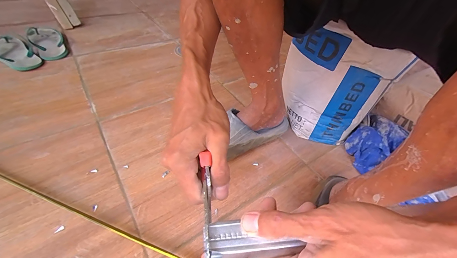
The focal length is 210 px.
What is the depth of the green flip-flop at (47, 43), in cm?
80.9
